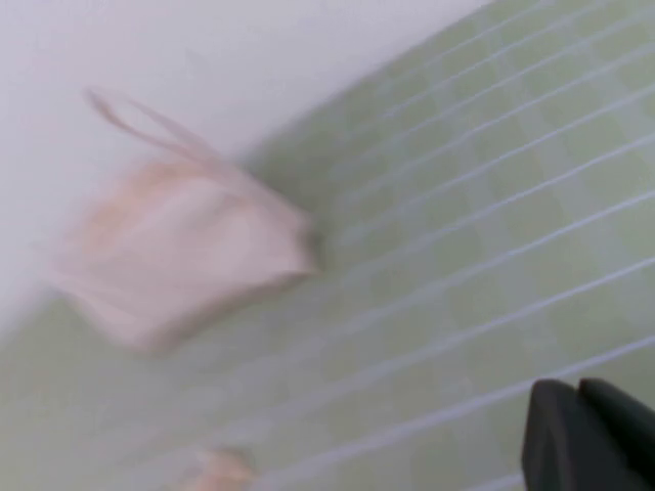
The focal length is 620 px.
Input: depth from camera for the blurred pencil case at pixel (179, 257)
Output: Approximately 416 mm.
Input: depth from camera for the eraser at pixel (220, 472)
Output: Approximately 380 mm.
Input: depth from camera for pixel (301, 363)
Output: Approximately 391 mm.
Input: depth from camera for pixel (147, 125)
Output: Approximately 607 mm.
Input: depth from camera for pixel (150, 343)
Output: Approximately 498 mm.
